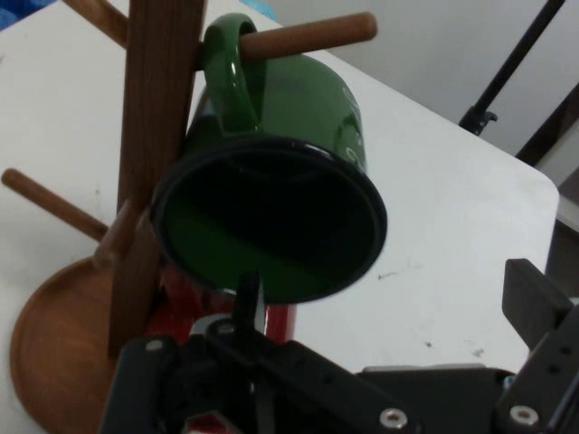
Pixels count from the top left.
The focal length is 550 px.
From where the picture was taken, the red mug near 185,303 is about 28.2 cm away.
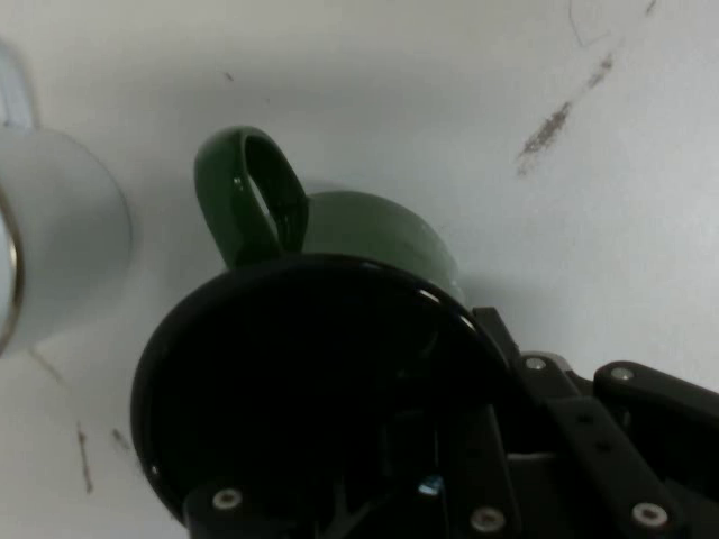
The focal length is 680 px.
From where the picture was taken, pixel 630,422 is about 14.2 cm away.
